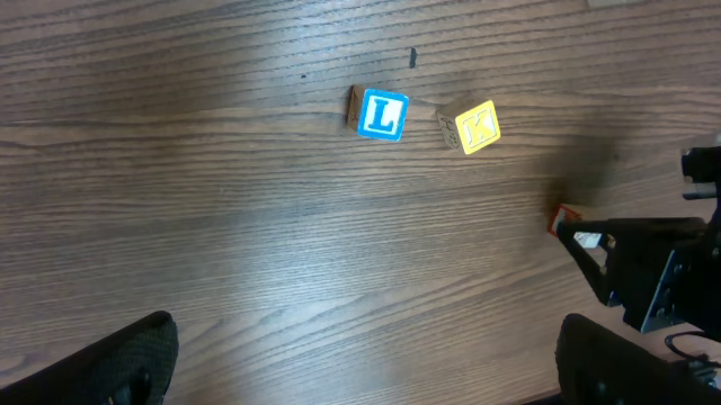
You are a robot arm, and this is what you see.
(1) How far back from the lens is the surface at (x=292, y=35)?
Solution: 9.1 inches
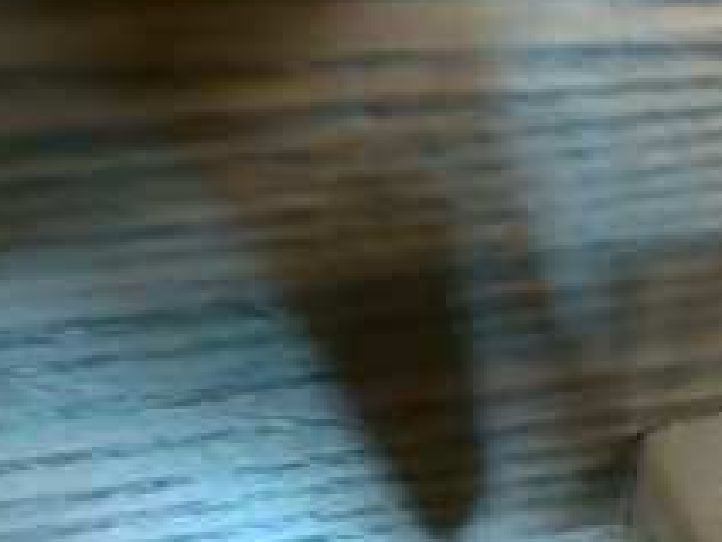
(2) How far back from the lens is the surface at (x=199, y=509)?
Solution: 3.5 inches
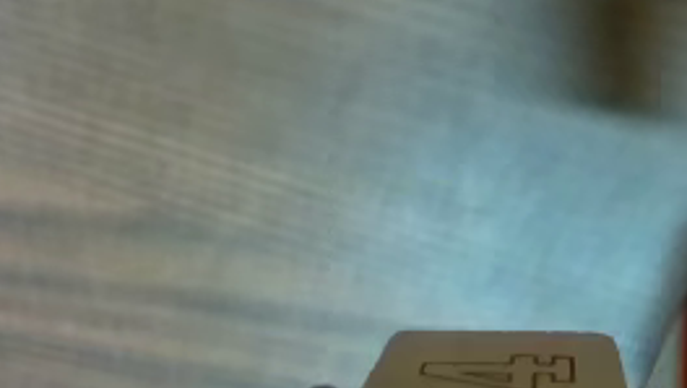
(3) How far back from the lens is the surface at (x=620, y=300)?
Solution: 6.2 inches
